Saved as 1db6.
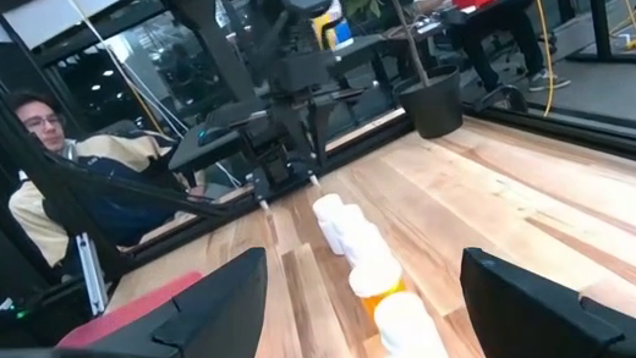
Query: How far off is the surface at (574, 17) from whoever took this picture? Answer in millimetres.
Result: 3659
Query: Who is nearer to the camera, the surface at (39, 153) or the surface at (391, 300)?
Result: surface at (391, 300)
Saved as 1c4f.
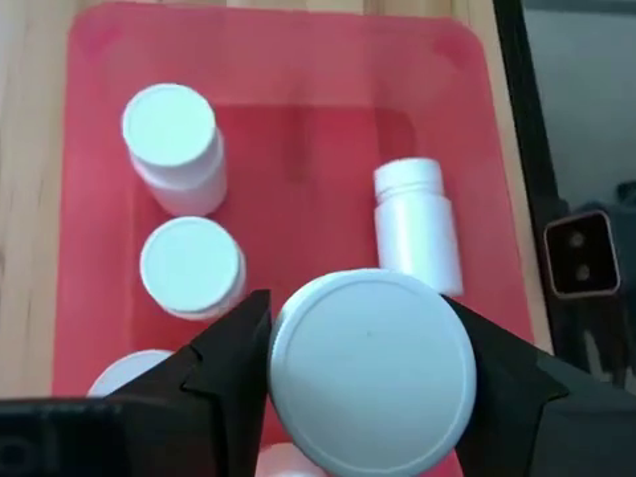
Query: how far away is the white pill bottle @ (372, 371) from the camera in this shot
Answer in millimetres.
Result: 73
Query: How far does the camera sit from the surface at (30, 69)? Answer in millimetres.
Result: 239
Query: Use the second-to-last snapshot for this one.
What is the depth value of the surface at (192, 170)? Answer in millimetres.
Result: 1253
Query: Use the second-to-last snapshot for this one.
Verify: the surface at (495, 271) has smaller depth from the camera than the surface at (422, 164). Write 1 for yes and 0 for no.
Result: 1
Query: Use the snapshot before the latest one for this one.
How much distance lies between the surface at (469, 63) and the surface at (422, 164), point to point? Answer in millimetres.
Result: 2613
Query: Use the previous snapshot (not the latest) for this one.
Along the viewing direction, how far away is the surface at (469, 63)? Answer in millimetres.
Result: 2921
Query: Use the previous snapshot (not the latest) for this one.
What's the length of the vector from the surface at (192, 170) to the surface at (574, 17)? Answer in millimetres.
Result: 3978
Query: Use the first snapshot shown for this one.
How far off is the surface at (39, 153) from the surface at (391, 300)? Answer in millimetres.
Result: 668
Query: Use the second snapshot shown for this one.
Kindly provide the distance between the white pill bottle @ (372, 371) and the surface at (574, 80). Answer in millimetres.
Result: 1651
